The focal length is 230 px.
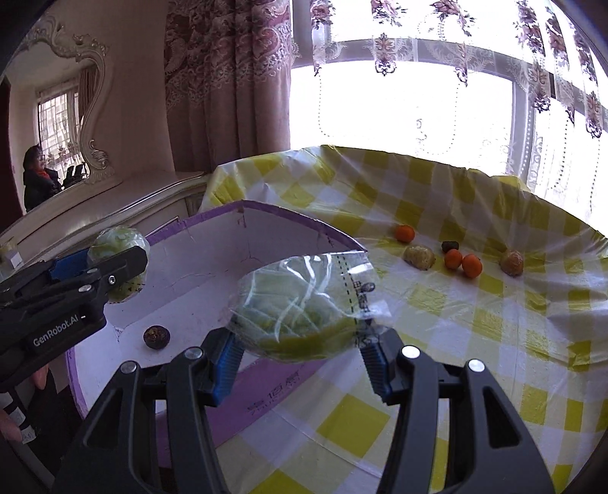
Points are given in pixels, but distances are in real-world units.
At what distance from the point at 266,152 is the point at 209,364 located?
0.540 metres

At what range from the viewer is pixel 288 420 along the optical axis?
0.194 meters

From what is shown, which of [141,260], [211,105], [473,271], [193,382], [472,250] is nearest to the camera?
[193,382]

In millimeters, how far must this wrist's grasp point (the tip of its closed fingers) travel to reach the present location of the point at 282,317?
46

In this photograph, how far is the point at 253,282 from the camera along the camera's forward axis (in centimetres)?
10.8

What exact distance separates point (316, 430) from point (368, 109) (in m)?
0.657

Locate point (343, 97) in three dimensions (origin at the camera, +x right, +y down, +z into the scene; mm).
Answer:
(110, -415, 533)

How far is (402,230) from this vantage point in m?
0.459

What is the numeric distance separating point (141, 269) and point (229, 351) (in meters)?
0.097

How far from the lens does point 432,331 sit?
0.276m

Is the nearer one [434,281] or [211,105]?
[434,281]

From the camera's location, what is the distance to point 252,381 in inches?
5.66

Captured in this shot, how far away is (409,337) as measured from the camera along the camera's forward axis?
0.896ft

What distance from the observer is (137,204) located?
0.436 meters

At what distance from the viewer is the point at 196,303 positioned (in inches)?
13.35

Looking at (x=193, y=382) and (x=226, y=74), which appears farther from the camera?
(x=226, y=74)

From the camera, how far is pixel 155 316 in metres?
0.311

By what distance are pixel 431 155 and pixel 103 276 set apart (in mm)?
607

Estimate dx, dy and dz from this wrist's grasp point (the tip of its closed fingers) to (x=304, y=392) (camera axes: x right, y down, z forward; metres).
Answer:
(0.001, 0.118, 0.093)

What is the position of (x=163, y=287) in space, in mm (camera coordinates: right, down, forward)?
(-224, 60, 326)

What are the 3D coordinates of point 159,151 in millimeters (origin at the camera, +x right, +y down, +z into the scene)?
(-613, -420, 797)

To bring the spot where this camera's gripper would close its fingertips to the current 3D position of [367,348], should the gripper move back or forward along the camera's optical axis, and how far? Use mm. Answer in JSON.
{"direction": "back", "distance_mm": 42}

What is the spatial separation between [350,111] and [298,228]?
0.429 metres

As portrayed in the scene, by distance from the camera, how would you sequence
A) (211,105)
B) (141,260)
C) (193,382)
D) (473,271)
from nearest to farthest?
1. (193,382)
2. (141,260)
3. (473,271)
4. (211,105)

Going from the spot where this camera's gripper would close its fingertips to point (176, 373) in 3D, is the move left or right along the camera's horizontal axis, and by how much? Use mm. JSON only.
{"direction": "left", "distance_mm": 44}

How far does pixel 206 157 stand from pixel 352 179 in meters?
0.476

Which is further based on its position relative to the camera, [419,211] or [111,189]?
[111,189]
